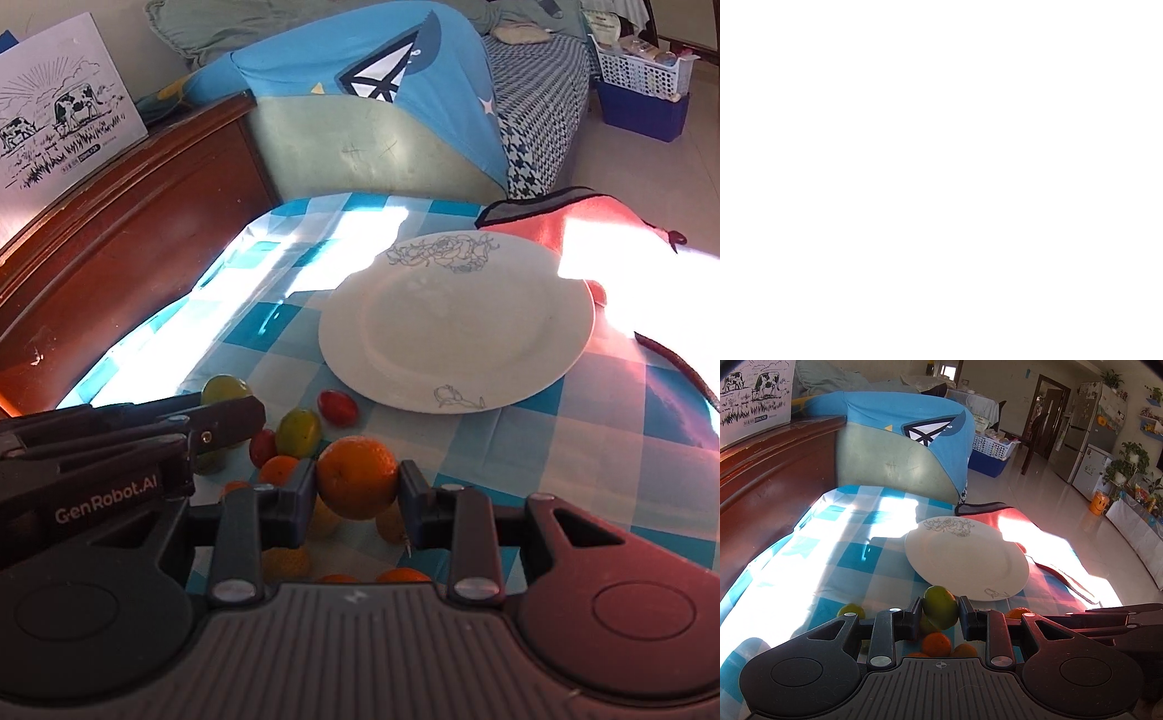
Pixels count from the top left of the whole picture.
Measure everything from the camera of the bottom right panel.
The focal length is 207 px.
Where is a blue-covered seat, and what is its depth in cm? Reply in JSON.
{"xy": [900, 442], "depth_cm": 40.1}
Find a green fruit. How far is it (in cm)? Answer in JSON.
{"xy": [939, 606], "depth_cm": 14.0}
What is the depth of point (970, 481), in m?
1.579
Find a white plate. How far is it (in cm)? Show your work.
Position in the image: (966, 554)
Edges: (909, 531), (1025, 585)
Apparent span = √((1025 − 909)² + (585 − 531)²) = 128 px
Real span ≈ 20.3 cm
Depth = focal length × real span ÷ apparent span = 207 × 20.3 ÷ 128 = 32.8 cm
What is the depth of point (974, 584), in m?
0.283
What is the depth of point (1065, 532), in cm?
131.3
